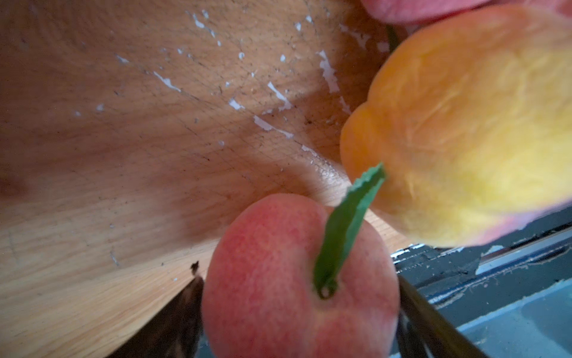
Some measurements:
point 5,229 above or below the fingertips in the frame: above
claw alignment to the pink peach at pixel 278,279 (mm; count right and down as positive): (-3, -31)
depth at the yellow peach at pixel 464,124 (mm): 52
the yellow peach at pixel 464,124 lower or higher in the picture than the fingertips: higher
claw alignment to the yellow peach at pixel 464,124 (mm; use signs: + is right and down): (+45, -75)
